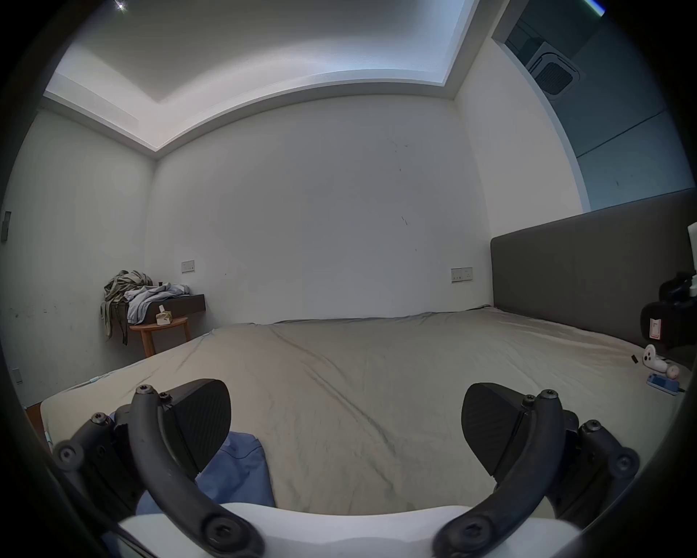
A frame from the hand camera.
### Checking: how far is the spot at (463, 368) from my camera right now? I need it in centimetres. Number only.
54.8

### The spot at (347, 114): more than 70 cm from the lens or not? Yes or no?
yes

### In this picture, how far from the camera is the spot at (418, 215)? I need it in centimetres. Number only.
133.4

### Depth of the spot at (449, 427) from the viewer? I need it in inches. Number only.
12.4

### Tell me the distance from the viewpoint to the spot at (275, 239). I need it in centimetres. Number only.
139.9

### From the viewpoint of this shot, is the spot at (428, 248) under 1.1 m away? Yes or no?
no

